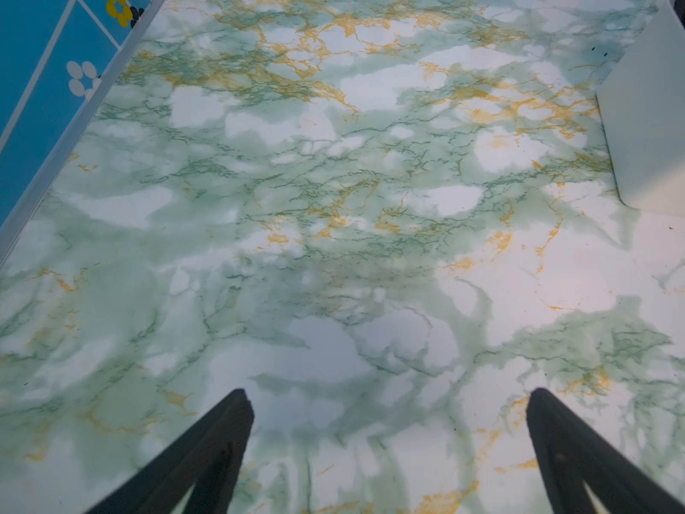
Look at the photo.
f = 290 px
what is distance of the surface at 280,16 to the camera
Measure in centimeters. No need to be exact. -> roughly 28 centimeters
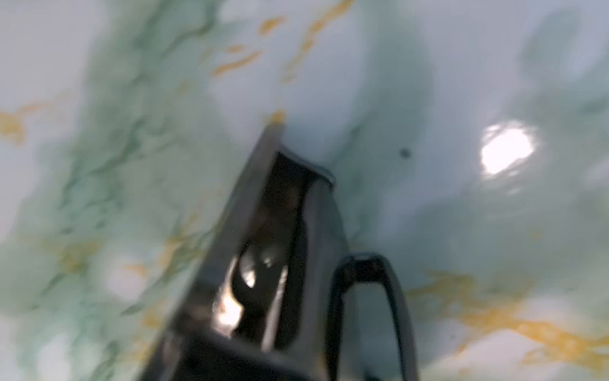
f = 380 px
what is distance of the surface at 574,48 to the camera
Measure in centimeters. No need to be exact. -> roughly 6 centimeters
